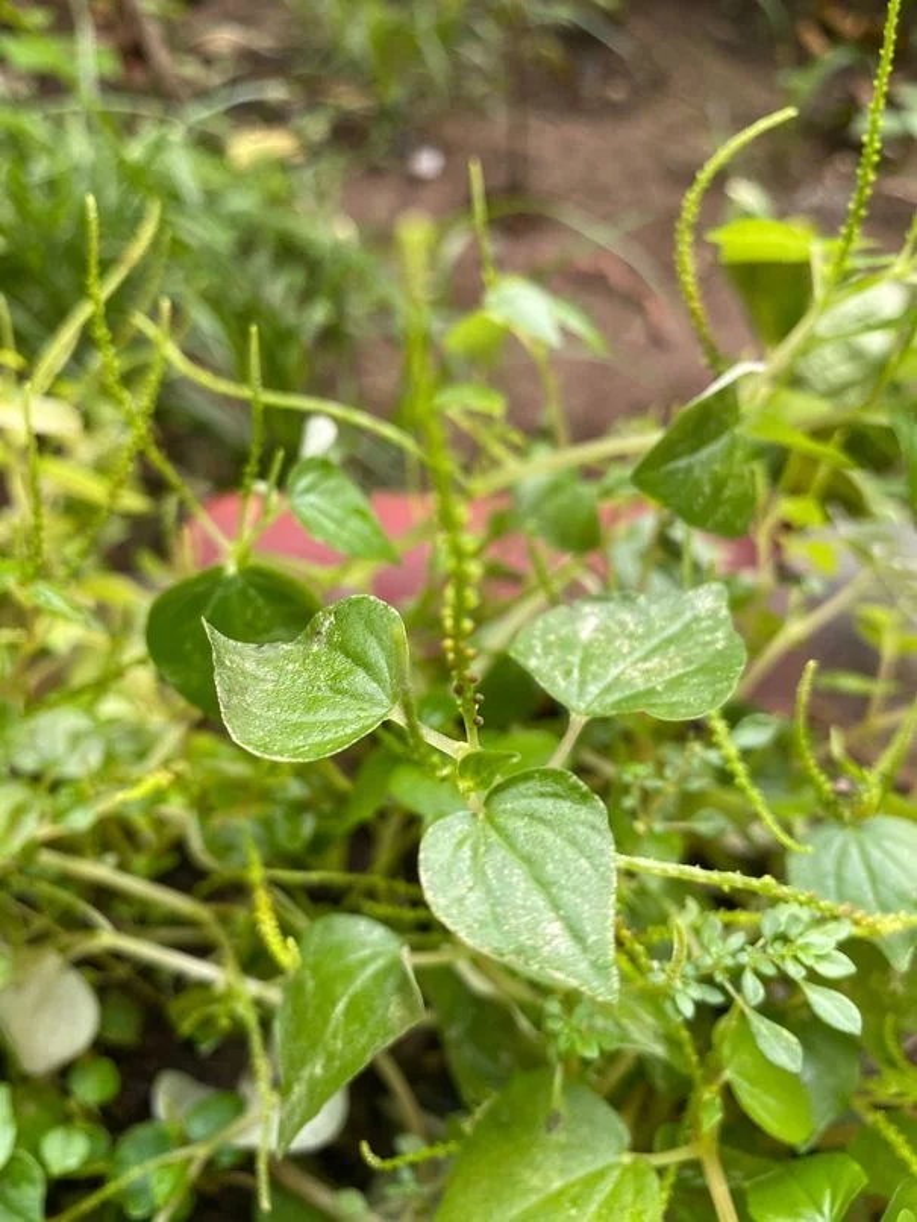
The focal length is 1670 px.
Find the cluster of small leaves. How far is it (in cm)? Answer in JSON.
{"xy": [758, 961], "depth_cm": 18.4}
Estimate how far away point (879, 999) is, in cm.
21.1
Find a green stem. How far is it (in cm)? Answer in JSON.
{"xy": [276, 396], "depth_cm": 25.1}
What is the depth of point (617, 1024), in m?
0.199
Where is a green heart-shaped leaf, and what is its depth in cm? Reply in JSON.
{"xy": [338, 1013], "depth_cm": 19.6}
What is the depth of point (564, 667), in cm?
19.4
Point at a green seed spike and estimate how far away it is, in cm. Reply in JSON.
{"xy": [690, 231], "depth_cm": 20.8}
